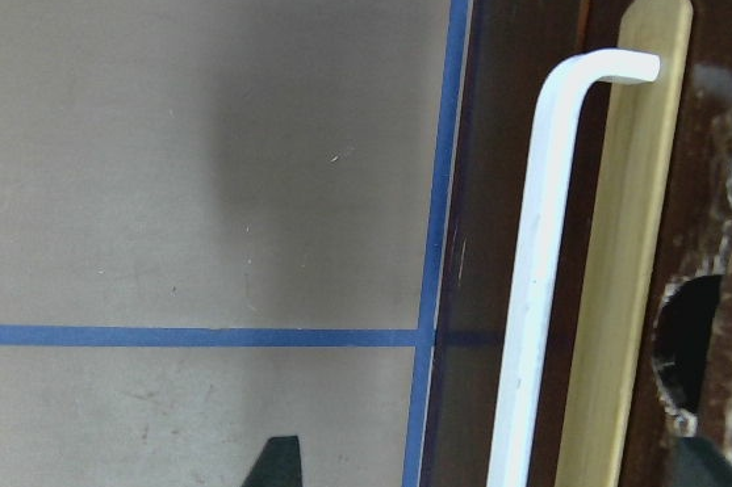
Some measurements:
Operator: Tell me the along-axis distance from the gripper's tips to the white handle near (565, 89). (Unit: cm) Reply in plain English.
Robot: Something like 2.4 cm.
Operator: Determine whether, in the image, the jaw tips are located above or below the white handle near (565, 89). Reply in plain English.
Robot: In the image, the jaw tips are below the white handle near (565, 89).
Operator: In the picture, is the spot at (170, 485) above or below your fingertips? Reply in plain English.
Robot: In the picture, the spot at (170, 485) is below the fingertips.
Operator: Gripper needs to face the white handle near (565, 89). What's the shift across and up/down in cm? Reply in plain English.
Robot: Roughly 2.4 cm to the right and 8.0 cm up.
